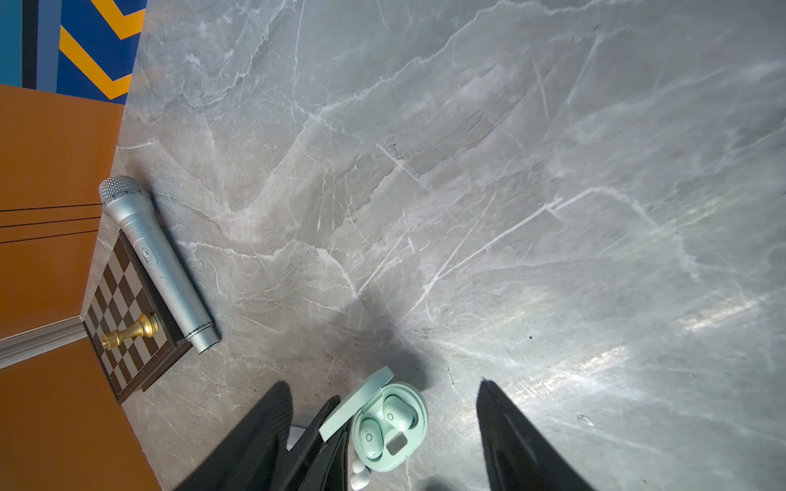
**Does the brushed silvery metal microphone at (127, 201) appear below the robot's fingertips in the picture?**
no

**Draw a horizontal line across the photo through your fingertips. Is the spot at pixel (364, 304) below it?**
no

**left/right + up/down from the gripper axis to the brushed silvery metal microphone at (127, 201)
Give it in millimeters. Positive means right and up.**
[-308, -27]

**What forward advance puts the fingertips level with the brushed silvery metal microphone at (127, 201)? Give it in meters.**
0.258

